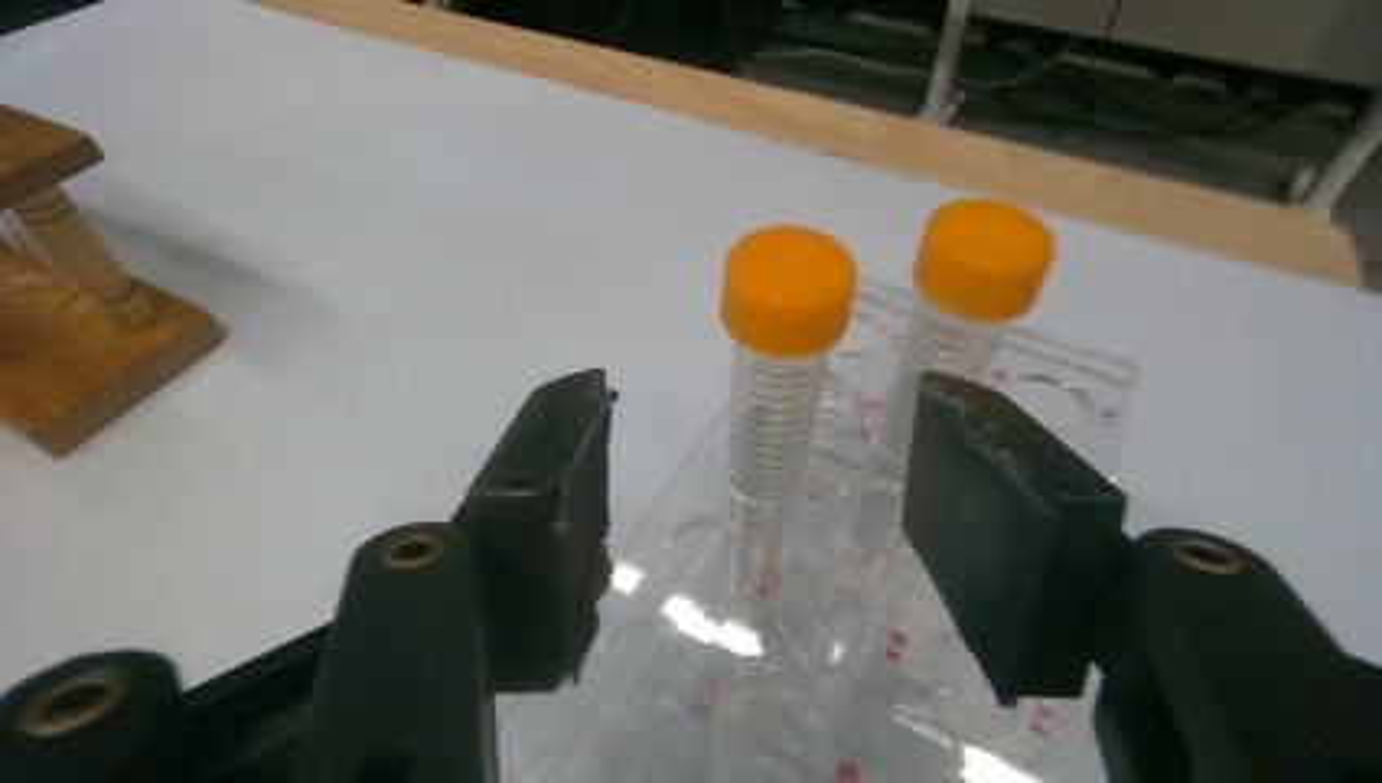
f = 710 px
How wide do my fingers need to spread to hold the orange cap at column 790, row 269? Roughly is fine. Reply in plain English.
In reality, the orange cap at column 790, row 269 is 2 cm wide.
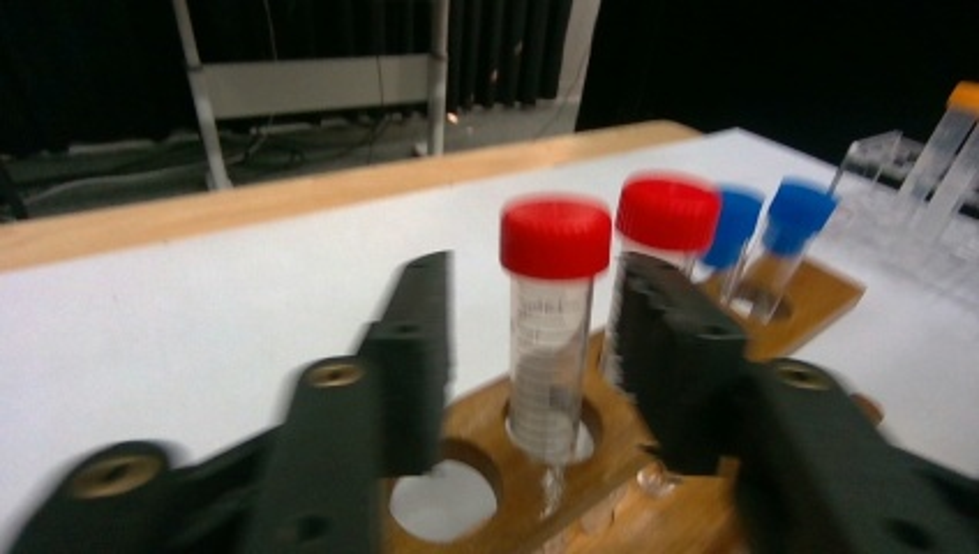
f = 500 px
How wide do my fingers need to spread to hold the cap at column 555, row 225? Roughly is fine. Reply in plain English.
In reality, the cap at column 555, row 225 is 2 cm wide.
